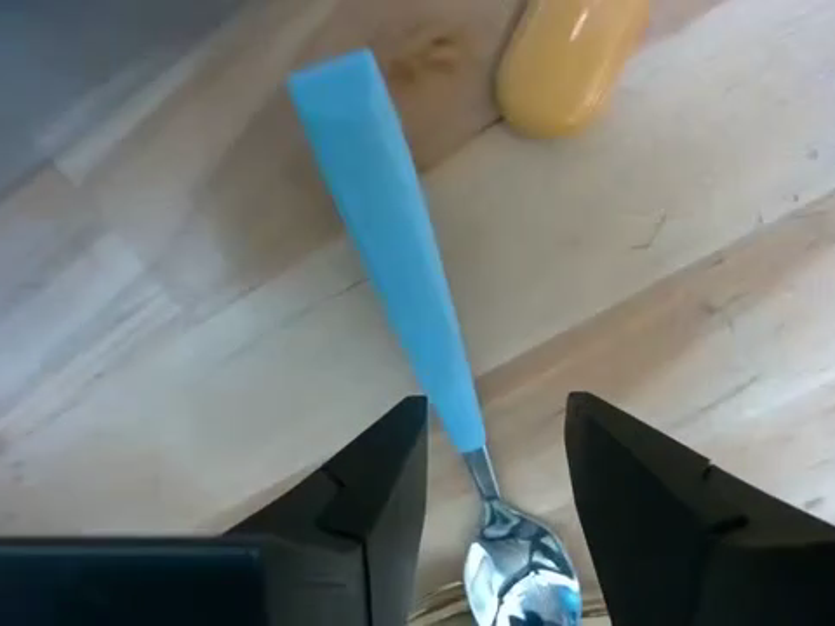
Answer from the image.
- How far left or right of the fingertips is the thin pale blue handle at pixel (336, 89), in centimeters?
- 2.8 cm to the left.
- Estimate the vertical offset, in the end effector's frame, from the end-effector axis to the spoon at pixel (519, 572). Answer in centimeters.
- 5.5 cm down.
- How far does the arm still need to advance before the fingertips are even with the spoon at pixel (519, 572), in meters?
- 0.016 m.
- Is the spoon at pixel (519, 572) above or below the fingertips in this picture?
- Below.
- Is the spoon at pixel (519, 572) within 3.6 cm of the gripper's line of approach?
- Nope.
